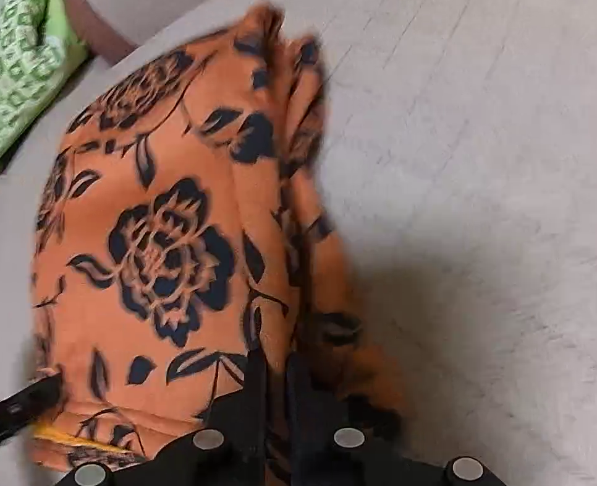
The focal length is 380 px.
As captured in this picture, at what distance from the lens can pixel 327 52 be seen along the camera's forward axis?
23.8cm

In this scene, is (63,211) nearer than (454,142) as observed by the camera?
No

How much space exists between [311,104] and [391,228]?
0.309ft

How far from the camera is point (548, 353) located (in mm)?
109

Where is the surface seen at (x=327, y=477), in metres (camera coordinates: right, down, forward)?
(0.007, 0.048, 0.068)

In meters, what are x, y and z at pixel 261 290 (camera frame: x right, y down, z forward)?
(-0.013, 0.016, 0.131)

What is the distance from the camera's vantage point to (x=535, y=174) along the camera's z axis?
0.136 meters

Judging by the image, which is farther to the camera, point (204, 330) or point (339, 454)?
point (204, 330)

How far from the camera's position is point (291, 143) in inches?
7.55

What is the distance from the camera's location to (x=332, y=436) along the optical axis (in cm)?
7.7

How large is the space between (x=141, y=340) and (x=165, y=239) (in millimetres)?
45

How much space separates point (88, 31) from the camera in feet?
1.643

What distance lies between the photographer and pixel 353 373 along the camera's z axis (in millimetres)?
140

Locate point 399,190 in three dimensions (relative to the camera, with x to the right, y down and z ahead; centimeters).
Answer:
(4.7, -2.4, 17.2)

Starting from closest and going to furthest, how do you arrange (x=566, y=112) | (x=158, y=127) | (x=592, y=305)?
(x=592, y=305), (x=566, y=112), (x=158, y=127)

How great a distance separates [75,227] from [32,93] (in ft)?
1.738

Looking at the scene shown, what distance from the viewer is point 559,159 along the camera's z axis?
0.131 metres

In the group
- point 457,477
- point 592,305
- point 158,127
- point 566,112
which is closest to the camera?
point 457,477

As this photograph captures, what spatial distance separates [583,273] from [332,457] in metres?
0.111

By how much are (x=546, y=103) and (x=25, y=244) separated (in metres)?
0.553

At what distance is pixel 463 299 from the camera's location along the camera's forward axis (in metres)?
0.136

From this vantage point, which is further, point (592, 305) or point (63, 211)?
point (63, 211)

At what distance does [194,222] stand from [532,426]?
0.149 metres
